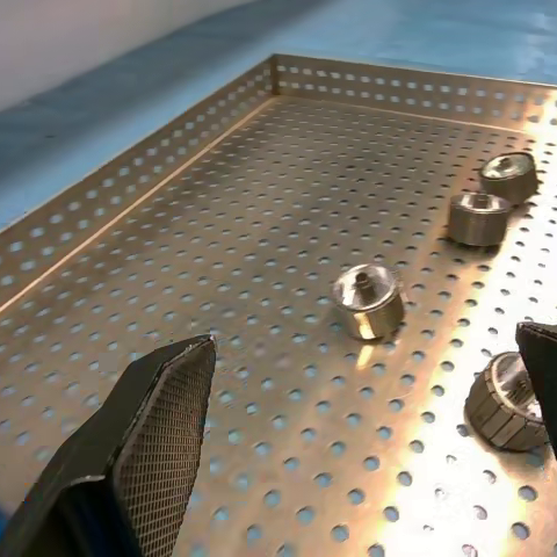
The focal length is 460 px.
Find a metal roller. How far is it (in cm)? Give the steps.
Position in the image: (477, 223)
Edge pixels: (449, 216), (508, 222)
Size in pixels = √((508 - 449)² + (222 - 216)²) = 59 px
Real size ≈ 3.4 cm
Depth = focal length × real size / size in pixels = 460 × 3.4 / 59 = 26.5 cm
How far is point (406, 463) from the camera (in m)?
0.19
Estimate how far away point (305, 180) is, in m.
0.34
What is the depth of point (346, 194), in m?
0.32
